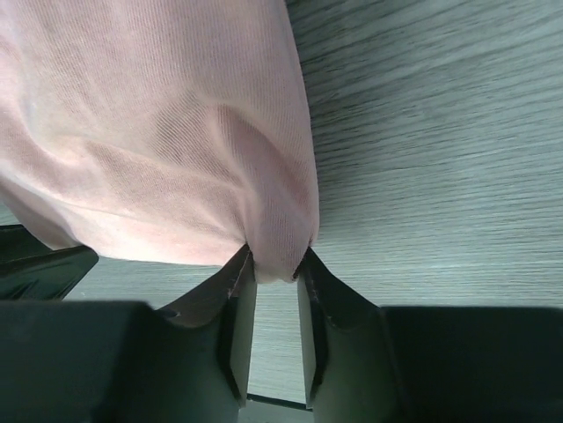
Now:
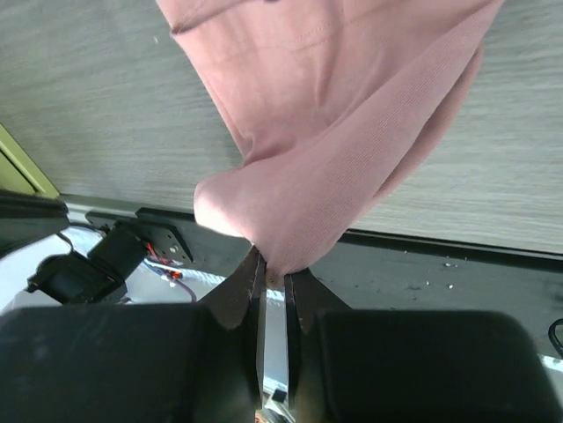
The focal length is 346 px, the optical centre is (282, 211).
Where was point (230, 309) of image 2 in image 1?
on the gripper
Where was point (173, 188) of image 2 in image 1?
hidden
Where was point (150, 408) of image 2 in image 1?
on the gripper
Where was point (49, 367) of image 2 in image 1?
on the gripper
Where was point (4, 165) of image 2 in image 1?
out of view
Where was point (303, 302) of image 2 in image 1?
on the gripper
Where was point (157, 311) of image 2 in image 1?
on the gripper
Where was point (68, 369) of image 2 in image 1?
on the gripper
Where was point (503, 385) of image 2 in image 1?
on the gripper
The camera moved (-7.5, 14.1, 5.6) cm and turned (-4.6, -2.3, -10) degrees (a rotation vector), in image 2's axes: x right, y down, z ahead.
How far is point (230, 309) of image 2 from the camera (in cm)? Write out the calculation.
Same point in image 1: it moves with the camera, so can't triangulate
Depth by eye ≈ 7.9 cm
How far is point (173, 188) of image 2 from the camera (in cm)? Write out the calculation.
Same point in image 1: hidden, so can't triangulate
Depth by eye ≈ 37.8 cm
